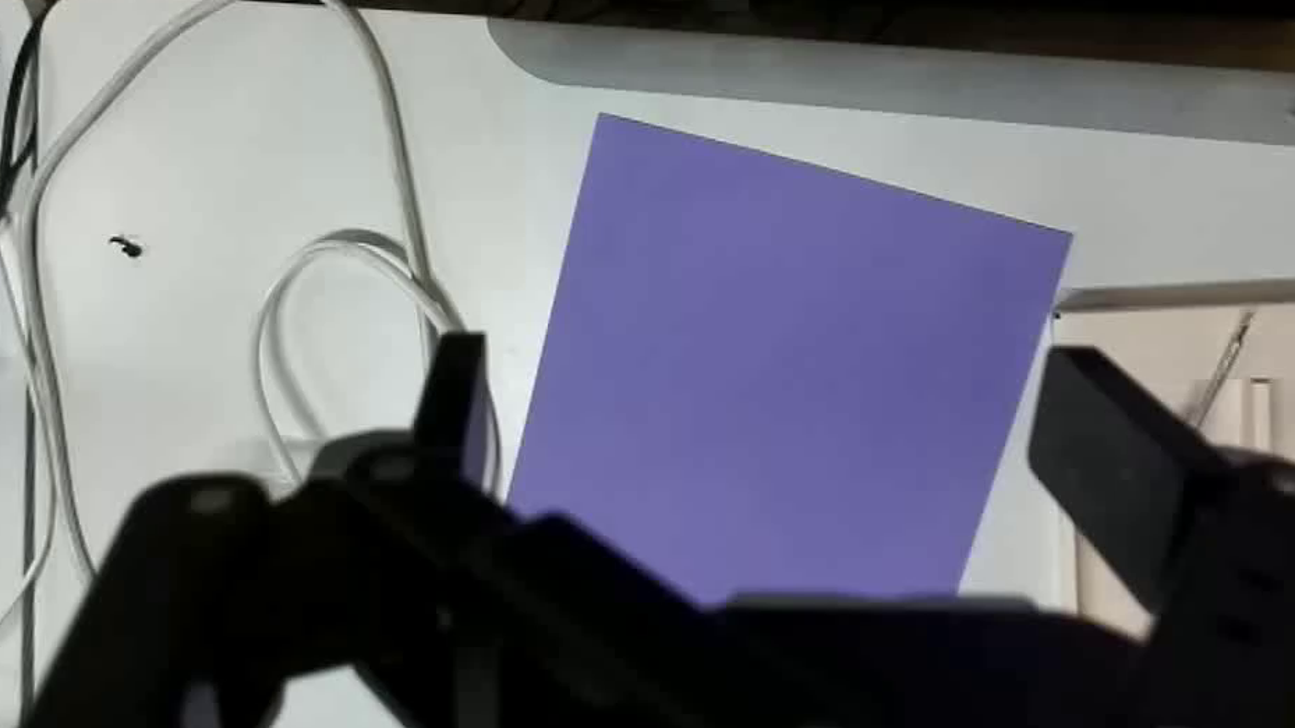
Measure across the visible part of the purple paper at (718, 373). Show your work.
Physical span ≈ 25.8 cm
Endpoints: (550, 330), (1003, 447)
Span in pixels = √((1003 - 550)² + (447 - 330)²) = 468 px
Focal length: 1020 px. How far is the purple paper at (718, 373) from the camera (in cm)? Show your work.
Depth = focal length × physical span / span in pixels = 1020 × 25.8 / 468 = 56.2 cm
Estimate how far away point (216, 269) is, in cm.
66.7
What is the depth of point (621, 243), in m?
0.59
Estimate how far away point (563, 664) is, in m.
0.08
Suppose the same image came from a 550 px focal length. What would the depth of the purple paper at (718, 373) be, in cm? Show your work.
Depth = focal length × physical span / span in pixels = 550 × 25.8 / 468 = 30.3 cm
